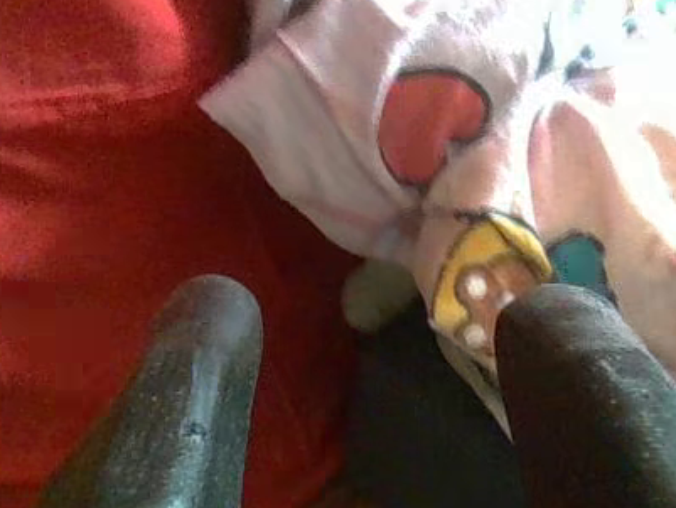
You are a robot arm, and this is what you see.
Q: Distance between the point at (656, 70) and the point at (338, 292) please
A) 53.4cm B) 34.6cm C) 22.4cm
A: C
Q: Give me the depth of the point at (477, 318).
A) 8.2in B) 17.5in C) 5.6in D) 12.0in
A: D
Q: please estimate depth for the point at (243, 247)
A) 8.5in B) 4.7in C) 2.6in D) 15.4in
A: D
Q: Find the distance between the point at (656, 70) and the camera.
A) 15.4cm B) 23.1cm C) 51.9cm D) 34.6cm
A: D
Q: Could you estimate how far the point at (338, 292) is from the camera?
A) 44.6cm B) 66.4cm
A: A
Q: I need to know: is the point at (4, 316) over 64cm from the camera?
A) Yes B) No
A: B
